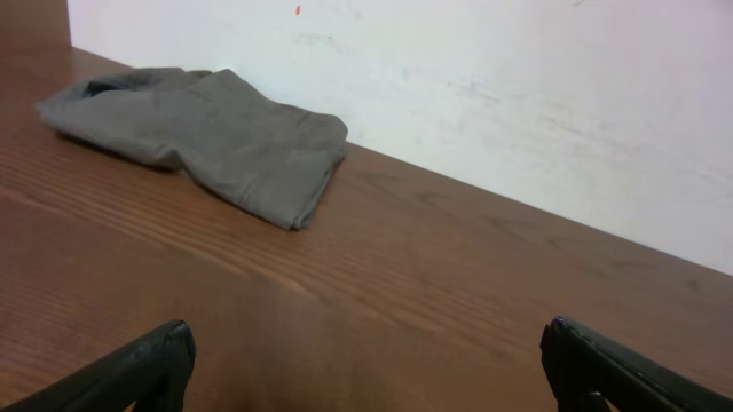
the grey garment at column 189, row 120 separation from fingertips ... 0.413m
